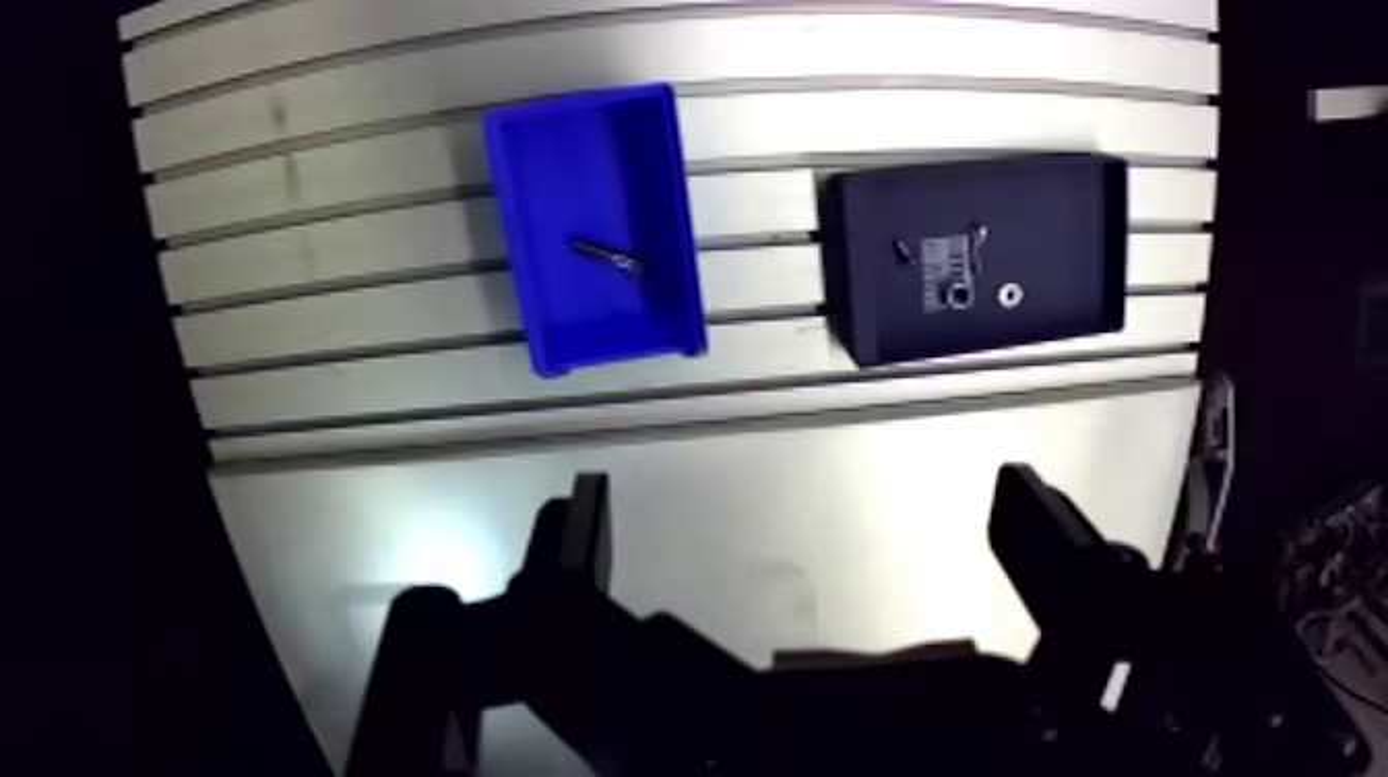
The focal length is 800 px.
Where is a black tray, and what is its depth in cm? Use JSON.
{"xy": [1062, 226], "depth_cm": 49.6}
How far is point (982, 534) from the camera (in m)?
0.587
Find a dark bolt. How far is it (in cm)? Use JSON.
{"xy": [608, 259], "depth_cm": 49.3}
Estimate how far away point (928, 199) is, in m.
0.487
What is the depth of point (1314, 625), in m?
1.612
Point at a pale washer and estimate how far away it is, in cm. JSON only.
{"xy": [1011, 296], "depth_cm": 51.3}
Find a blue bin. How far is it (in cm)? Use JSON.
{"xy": [542, 184], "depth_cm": 47.9}
